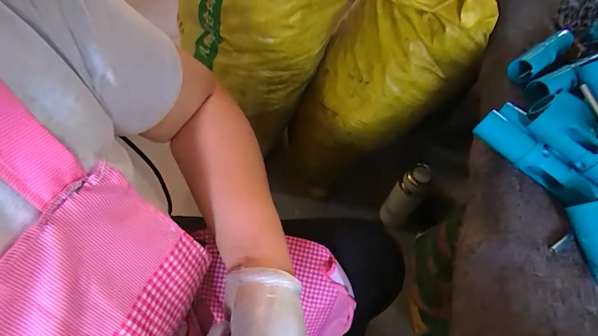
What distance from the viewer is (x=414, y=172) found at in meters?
0.780

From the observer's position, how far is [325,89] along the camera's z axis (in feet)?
2.629

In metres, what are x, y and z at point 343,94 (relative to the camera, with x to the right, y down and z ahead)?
(0.100, -0.167, 0.740)

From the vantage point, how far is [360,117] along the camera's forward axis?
0.703 meters

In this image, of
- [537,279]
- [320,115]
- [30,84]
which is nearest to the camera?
[30,84]

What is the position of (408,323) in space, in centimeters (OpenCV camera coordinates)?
(26.6, 37.6, 79.3)

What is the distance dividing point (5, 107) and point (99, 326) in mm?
127

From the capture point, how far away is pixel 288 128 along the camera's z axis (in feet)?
3.218

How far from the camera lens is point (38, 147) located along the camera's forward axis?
0.166 m

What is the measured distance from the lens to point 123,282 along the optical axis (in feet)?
0.662

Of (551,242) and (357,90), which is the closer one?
(551,242)

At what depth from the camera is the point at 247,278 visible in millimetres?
245

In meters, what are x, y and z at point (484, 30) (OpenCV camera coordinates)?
(0.277, -0.205, 0.490)

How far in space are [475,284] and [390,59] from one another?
42.8 cm

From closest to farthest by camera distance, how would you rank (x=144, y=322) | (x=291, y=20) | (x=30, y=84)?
1. (x=30, y=84)
2. (x=144, y=322)
3. (x=291, y=20)

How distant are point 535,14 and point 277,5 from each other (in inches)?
16.26

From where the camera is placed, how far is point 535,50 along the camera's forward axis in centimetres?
41.3

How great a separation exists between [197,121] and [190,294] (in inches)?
6.13

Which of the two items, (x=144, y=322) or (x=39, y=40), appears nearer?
(x=39, y=40)

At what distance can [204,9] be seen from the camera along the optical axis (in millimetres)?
605

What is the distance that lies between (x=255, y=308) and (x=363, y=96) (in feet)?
1.789

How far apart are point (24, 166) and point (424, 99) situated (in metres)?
0.614

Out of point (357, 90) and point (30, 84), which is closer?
point (30, 84)
